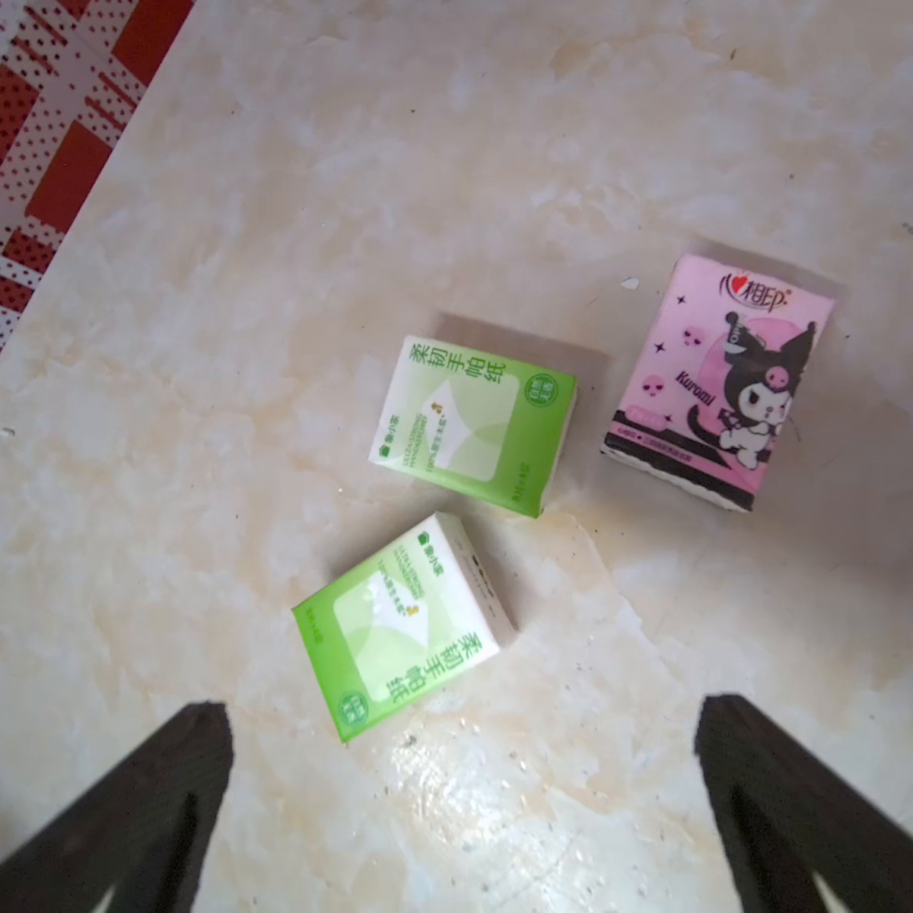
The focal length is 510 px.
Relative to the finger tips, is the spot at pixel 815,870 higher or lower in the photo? Lower
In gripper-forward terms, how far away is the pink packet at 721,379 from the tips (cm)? About 10.3 centimeters
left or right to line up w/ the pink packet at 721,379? Right
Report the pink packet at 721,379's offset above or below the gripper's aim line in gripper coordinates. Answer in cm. Up 3.1 centimeters
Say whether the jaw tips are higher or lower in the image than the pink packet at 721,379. Lower
